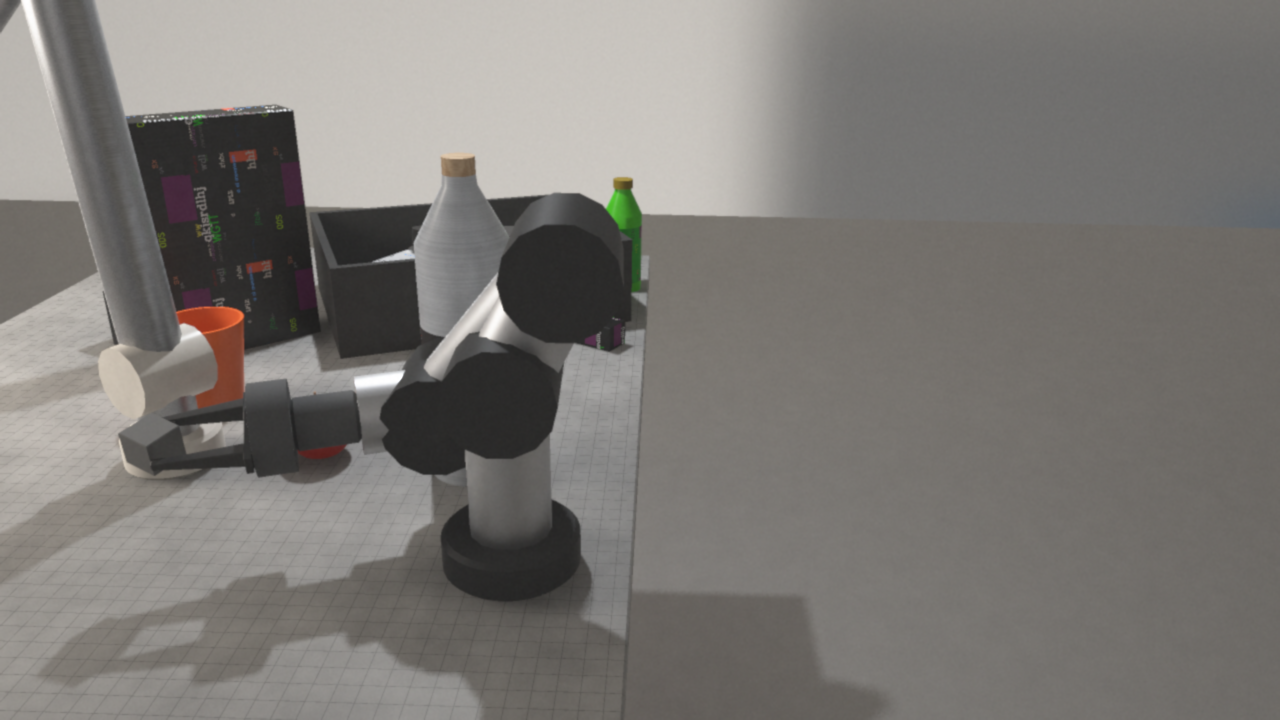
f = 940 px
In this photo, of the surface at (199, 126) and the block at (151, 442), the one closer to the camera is the block at (151, 442).
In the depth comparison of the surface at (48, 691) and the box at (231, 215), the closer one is the surface at (48, 691).
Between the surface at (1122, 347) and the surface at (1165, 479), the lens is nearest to the surface at (1165, 479).
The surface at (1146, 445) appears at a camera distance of 303.4 cm.
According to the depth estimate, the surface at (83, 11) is 79.4 cm from the camera.
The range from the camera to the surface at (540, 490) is 74.8 cm.
